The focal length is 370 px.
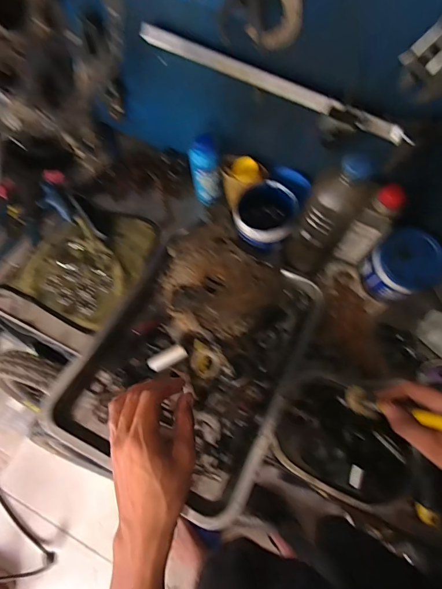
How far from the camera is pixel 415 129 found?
0.45 meters

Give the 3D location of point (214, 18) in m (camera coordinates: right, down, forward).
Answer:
(-0.008, -0.340, 0.455)

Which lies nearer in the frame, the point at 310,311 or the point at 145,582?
the point at 145,582

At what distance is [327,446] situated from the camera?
537mm

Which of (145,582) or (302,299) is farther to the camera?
(302,299)

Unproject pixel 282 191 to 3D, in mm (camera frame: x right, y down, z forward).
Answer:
(105, -177, 631)

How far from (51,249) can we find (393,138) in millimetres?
574

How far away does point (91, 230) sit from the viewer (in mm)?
675

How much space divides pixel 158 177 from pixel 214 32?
11.97 inches

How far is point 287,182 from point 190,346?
32.0cm

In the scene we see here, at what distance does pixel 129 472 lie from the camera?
1.098 ft

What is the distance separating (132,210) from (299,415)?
48.0cm

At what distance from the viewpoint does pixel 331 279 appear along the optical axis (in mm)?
660

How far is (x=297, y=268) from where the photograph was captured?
632 millimetres

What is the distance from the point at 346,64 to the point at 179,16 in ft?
0.73

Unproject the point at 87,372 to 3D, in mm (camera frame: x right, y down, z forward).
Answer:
(-198, 116, 545)

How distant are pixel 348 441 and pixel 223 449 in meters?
0.18

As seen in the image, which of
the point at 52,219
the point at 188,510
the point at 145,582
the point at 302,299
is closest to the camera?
the point at 145,582

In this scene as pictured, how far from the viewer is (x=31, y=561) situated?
116.4 cm

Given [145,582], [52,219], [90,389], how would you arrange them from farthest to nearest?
[52,219], [90,389], [145,582]

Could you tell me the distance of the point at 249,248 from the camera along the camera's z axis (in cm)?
65.2

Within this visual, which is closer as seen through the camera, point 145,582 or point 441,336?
point 145,582

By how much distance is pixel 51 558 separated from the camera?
117.8 centimetres
